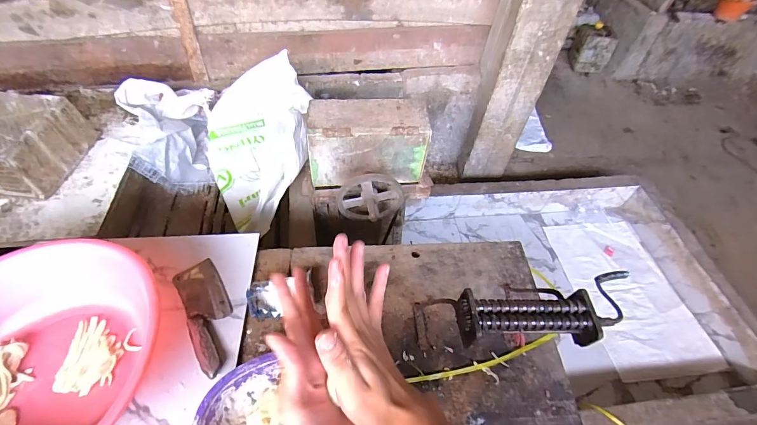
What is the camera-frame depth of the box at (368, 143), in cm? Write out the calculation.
Edges: (307, 141), (430, 141)
True size across the view ≈ 38.2 cm
Size in the image = 430 − 307 = 123 px
Focal length ≈ 360 px
Distance from the camera = focal length × true size ÷ size in the image = 360 × 38.2 ÷ 123 = 111.8 cm
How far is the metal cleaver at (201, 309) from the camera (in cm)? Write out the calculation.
Edges: (183, 270), (216, 374)
True size across the view ≈ 21.3 cm
Size in the image = √((216 − 183)² + (374 − 270)²) = 109 px
Distance from the camera = focal length × true size ÷ size in the image = 360 × 21.3 ÷ 109 = 70.3 cm
